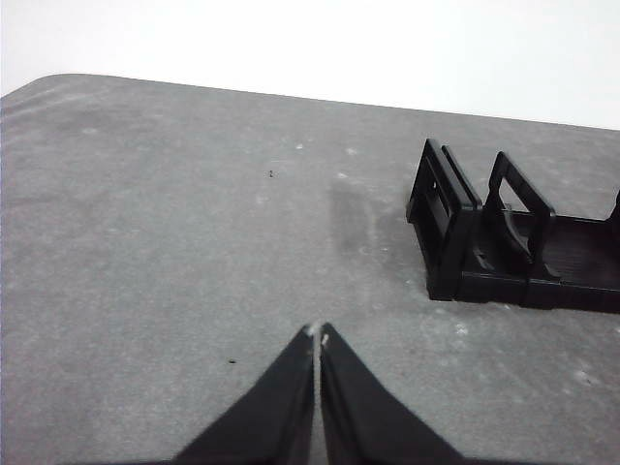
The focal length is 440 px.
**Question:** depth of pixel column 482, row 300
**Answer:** 32.2 centimeters

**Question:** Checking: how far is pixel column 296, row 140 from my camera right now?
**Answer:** 54.9 centimeters

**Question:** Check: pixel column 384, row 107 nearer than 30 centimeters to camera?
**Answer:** no

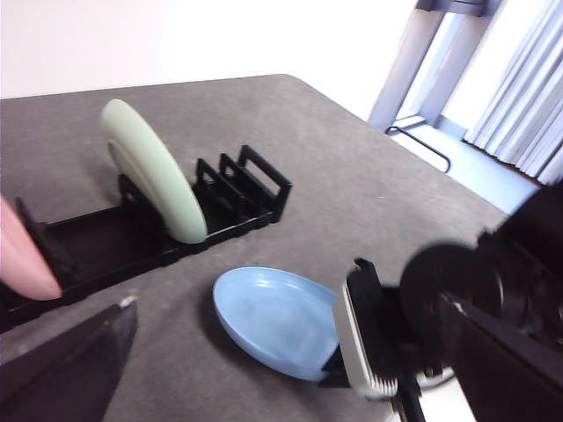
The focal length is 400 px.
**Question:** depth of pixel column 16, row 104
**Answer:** 70.6 centimeters

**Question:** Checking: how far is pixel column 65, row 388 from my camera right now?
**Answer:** 8.9 centimeters

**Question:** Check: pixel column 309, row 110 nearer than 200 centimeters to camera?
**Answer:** yes

